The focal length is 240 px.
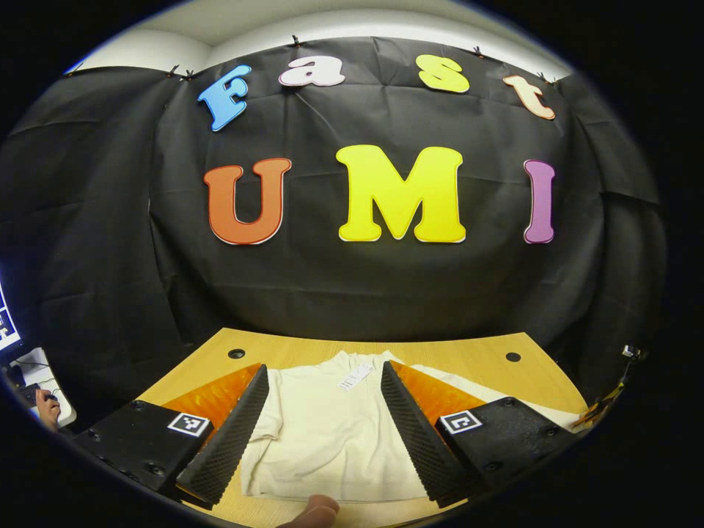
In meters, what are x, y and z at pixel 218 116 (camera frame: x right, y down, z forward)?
(-0.467, -0.630, 0.594)

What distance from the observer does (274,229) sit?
2.156 ft

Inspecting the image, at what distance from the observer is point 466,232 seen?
59.4 cm

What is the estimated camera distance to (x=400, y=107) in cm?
55.3

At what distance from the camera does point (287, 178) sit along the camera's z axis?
626mm

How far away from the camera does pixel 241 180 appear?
2.097 ft

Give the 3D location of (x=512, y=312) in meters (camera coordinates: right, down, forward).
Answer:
(0.536, 0.171, 0.627)

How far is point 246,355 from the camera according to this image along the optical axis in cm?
59.6

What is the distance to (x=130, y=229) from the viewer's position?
56.1 centimetres

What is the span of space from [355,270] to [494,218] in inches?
17.56

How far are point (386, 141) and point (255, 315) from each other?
0.742m

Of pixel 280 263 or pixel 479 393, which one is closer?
pixel 479 393

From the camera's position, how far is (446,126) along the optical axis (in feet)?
1.804

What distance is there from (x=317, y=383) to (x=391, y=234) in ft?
1.543

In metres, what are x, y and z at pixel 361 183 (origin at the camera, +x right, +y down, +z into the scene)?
(0.028, -0.245, 0.597)

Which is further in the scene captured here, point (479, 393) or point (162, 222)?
point (162, 222)

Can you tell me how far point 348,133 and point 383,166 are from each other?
0.511ft

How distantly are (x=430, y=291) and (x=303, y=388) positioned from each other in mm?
448

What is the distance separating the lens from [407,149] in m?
0.571

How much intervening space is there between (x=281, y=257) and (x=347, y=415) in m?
0.514
